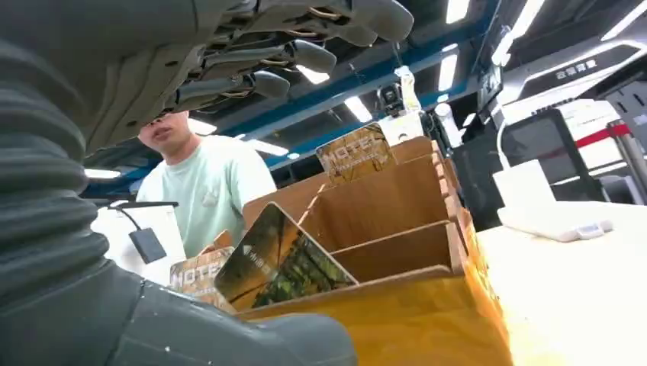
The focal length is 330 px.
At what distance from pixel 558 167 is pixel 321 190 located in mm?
1252

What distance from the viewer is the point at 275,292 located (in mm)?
148

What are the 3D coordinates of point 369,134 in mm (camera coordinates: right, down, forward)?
(33, -37, 241)

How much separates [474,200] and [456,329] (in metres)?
1.32

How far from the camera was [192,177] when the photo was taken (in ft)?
3.44

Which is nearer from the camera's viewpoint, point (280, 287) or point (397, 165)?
point (280, 287)

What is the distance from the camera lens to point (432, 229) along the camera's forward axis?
14.4cm

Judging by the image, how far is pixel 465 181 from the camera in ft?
4.38

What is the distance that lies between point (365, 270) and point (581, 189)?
128.0 centimetres

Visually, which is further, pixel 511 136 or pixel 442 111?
pixel 442 111

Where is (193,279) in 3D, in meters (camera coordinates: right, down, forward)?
(-0.081, 0.058, 0.203)

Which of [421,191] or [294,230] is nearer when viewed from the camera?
[294,230]

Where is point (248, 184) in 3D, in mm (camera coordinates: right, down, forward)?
(-218, -3, 943)

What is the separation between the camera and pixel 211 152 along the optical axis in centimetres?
105.3

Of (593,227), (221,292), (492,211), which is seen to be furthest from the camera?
(492,211)

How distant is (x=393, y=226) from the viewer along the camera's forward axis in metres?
0.25

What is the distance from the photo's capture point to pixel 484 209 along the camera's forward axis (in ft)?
4.25

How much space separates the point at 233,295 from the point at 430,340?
0.299ft

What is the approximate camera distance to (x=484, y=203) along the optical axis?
1.30 m

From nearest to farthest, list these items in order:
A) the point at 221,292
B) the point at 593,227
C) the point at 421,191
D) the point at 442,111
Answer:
the point at 221,292 → the point at 421,191 → the point at 593,227 → the point at 442,111

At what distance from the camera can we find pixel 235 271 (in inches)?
6.17

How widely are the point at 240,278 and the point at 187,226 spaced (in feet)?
3.11

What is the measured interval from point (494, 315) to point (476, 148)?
1364 millimetres
